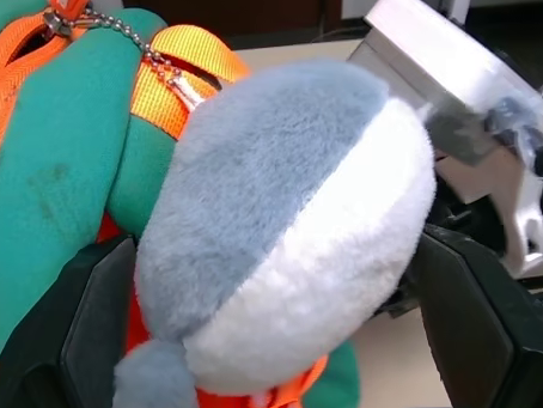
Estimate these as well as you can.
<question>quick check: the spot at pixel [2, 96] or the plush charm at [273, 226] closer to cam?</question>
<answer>plush charm at [273, 226]</answer>
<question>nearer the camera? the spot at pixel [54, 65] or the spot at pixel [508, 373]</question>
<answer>spot at pixel [508, 373]</answer>
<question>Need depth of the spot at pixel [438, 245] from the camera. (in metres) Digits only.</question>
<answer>0.106</answer>
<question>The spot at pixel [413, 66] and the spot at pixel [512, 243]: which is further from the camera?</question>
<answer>spot at pixel [512, 243]</answer>
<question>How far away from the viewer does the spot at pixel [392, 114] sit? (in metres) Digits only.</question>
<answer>0.108</answer>
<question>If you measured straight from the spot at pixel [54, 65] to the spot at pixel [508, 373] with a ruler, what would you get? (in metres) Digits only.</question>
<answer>0.129</answer>
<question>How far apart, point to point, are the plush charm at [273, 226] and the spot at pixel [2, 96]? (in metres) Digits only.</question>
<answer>0.085</answer>
